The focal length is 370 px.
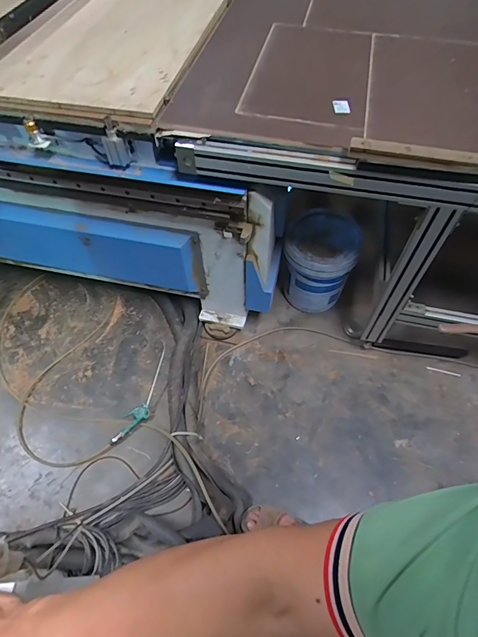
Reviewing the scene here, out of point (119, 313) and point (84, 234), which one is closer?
point (84, 234)

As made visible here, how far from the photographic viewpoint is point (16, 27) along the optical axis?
4.074ft

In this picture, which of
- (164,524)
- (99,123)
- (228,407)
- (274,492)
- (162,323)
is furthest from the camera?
(162,323)

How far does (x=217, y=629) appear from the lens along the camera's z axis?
291mm

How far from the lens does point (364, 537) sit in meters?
0.255

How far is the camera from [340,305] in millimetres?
1783

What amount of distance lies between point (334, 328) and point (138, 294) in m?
0.942

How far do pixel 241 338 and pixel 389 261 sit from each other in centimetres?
74.2

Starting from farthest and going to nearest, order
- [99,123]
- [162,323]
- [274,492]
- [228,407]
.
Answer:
[162,323], [228,407], [274,492], [99,123]

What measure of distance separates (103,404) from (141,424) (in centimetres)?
19.1

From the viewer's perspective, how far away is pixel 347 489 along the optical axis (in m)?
1.366

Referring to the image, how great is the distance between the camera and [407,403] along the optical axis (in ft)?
5.069

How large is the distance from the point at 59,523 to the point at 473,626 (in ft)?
4.568

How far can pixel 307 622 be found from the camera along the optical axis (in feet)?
0.871

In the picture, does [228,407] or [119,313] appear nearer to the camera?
[228,407]

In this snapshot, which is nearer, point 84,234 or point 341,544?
point 341,544

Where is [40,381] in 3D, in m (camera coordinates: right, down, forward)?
(-0.847, 0.270, 1.600)

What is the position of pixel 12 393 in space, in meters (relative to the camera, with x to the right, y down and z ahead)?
(-0.938, 0.311, 1.554)

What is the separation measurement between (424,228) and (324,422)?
82.6 cm

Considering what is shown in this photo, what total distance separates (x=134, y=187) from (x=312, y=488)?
120.6cm

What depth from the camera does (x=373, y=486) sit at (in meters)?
1.359

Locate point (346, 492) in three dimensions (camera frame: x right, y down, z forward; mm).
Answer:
(390, 631, 1363)

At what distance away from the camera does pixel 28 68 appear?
1.188 m
